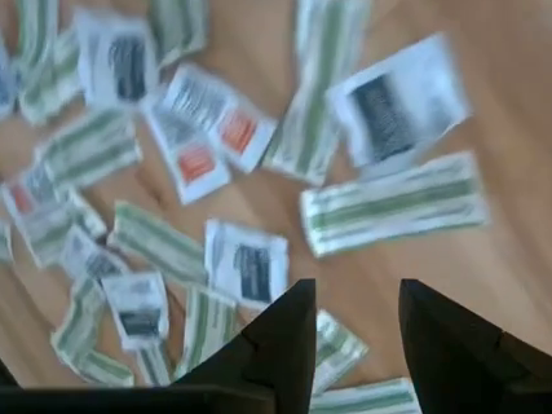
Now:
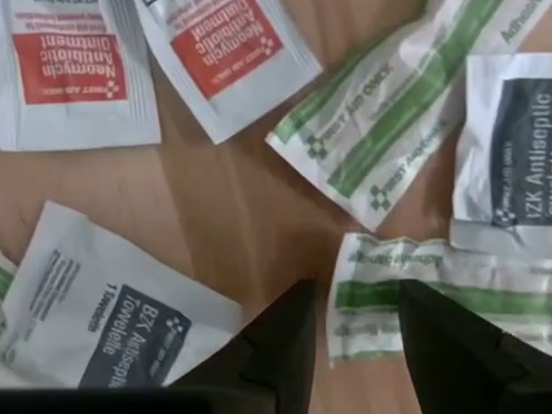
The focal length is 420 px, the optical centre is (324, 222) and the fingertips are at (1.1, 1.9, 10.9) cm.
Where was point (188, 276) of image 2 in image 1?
[262, 232]
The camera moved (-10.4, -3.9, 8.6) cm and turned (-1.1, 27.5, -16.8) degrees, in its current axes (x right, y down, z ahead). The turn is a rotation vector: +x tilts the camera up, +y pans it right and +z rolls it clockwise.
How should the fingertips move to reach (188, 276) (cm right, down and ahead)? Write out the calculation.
In image 1: (262, 232)
Lens distortion: small
With the camera's turn undone = (262, 232) rotated by (1.1, -27.5, 16.8) degrees = (25, 169)
Parallax in x = 25 - 188 = -163 px
Pixels from centre = 25 - 324 = -299 px
Depth = (focal length × move right - pixels from centre × move ahead) / parallax = (420 × (-10.4) - (-299) × 8.6) / (-163) = (-4368 - (-2571.4)) / (-163) = -1796.6 / (-163) = 11.0 cm
Right of the camera = (x - centre x) × depth / focal length = (188 - 324) × 11.0 / 420 = -3.6 cm
Down from the camera = (y - centre y) × depth / focal length = (276 - 222) × 11.0 / 420 = 1.4 cm
From the fingertips = (right, down, depth) - fingertips = (-3.6, 1.4, 11.0) - (1.1, 1.9, 10.9) = (-4.7, -0.5, 0.1) cm
Is that point where the fingertips would close? maybe
